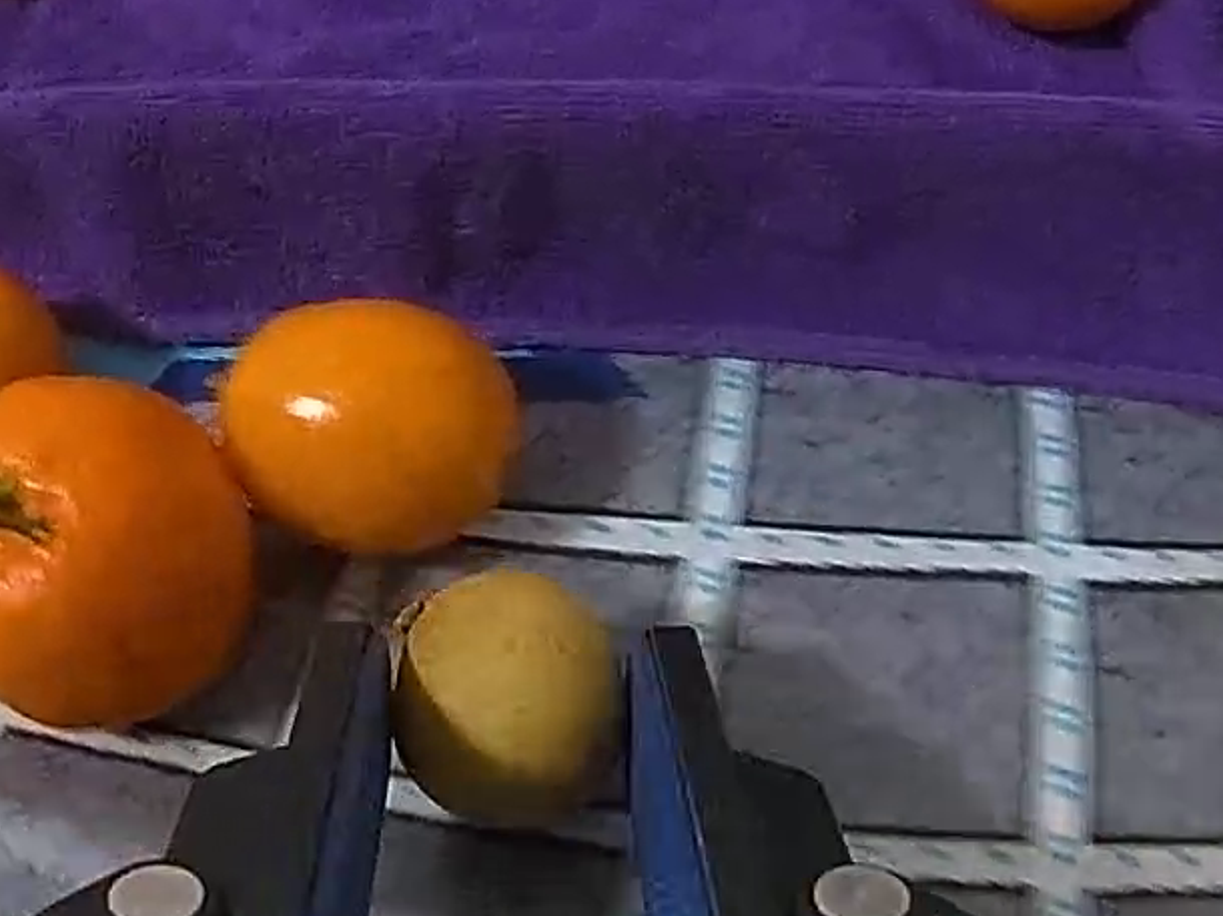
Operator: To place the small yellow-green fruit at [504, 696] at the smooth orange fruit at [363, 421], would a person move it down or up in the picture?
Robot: up
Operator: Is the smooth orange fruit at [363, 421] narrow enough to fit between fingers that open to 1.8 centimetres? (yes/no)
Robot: No.
